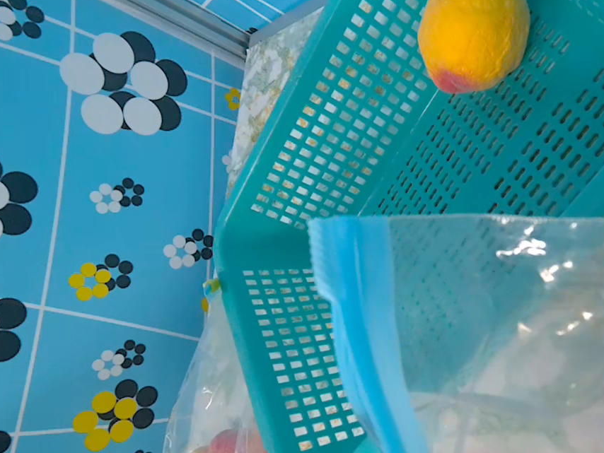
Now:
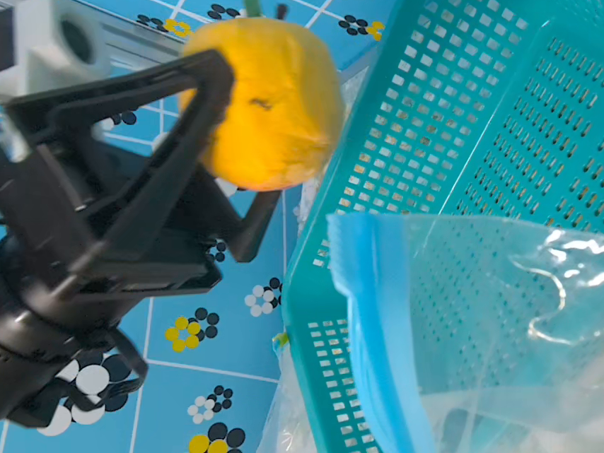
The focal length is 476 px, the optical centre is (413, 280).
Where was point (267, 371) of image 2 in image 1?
[187, 327]
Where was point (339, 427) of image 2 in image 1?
[276, 376]
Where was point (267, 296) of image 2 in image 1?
[189, 248]
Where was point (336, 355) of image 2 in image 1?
[273, 305]
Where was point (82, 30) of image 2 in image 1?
moved
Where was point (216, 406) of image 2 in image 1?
[126, 362]
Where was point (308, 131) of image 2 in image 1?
moved
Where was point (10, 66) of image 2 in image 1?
moved
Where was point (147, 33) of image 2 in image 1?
out of view
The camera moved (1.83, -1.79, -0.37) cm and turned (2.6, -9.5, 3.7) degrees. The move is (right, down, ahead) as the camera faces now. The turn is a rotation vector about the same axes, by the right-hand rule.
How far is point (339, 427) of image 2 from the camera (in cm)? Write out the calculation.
In image 1: (276, 376)
Lens distortion: small, but non-square pixels can throw off triangulation
Depth by eye ≈ 35.3 cm
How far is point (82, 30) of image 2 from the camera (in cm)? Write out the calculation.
In image 1: it moved, so can't triangulate
Depth by eye ≈ 24.5 cm
